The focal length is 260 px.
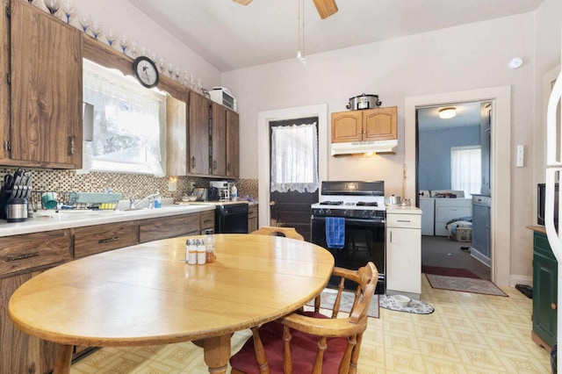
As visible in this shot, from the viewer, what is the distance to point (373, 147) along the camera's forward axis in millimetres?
3105

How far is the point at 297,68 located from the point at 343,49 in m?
0.68

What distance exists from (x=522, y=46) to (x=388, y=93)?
56.0 inches

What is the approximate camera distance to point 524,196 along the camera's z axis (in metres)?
2.91

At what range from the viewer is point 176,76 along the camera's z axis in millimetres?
3201

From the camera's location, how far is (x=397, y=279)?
2.67 m

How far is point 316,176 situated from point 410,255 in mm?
1596

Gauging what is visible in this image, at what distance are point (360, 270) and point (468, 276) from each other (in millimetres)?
3034

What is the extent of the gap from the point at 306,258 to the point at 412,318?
5.29 feet

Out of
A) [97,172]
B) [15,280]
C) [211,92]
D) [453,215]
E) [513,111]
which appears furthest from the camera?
[453,215]

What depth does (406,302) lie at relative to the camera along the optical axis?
8.22ft

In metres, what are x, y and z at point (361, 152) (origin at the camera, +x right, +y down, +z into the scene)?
(1.02, -0.44, 3.29)

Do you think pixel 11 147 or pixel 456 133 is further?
pixel 456 133

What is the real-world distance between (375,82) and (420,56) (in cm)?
58

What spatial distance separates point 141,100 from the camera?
2.88 metres

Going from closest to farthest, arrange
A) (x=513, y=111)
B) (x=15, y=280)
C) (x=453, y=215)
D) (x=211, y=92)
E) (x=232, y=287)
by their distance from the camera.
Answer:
(x=232, y=287) < (x=15, y=280) < (x=513, y=111) < (x=211, y=92) < (x=453, y=215)

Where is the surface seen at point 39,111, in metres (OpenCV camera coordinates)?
(-1.59, -0.49, 1.71)

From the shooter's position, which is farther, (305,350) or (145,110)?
(145,110)

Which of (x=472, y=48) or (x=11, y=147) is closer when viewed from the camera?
(x=11, y=147)

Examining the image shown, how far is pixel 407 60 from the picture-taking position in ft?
10.8

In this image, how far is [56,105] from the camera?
1800mm

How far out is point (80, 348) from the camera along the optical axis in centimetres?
166

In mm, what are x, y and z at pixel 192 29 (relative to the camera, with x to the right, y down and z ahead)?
(-1059, -1891, 3117)
